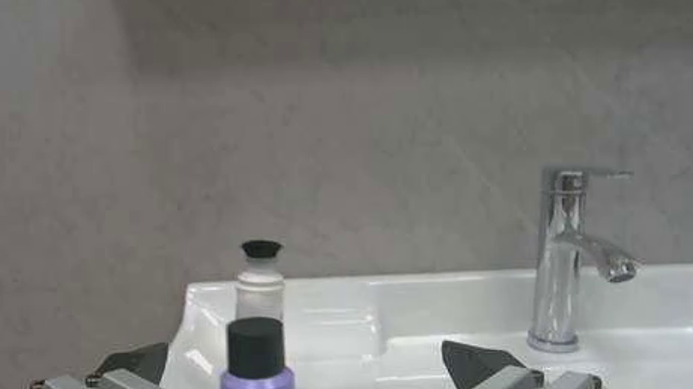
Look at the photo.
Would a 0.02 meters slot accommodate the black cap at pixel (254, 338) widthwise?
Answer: No.
